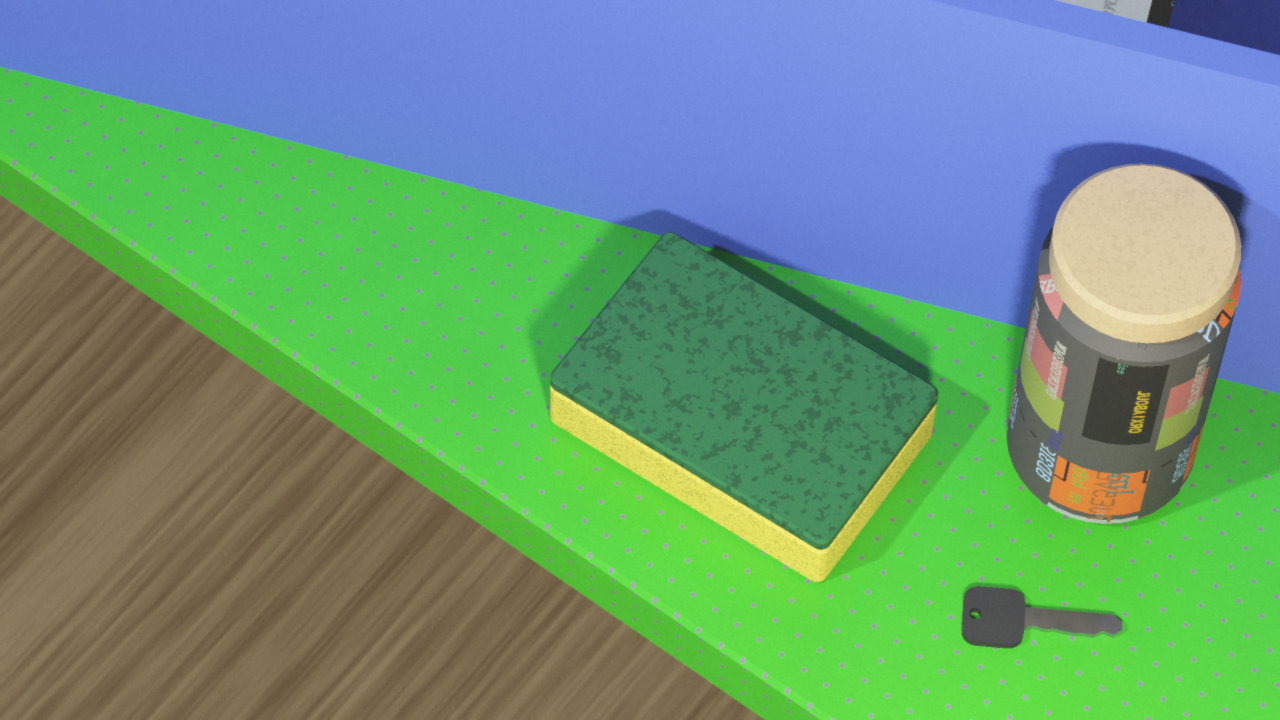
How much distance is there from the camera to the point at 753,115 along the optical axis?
1350mm

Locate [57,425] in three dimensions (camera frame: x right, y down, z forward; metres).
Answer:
(-0.314, 0.035, 2.299)

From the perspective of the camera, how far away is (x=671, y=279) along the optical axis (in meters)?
1.385

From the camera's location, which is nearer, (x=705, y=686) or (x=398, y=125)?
(x=398, y=125)

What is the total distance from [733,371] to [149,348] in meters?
1.002

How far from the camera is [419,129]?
1.413 meters

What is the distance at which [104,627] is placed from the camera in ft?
7.348

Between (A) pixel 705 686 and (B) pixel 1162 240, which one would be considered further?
(A) pixel 705 686

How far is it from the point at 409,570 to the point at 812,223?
898 millimetres

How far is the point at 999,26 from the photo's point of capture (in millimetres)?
1271

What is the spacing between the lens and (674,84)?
1347 mm

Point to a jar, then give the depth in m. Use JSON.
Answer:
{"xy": [1123, 342], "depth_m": 1.278}

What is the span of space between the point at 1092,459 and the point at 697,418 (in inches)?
4.96

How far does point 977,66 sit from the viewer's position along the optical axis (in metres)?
1.292

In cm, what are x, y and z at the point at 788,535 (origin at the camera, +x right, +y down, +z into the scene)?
(4.7, 5.5, 134.7)

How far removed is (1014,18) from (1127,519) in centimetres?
18.8

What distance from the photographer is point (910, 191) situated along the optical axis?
4.465ft

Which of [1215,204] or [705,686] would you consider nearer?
[1215,204]

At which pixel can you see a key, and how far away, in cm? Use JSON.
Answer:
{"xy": [1016, 618], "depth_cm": 135.4}
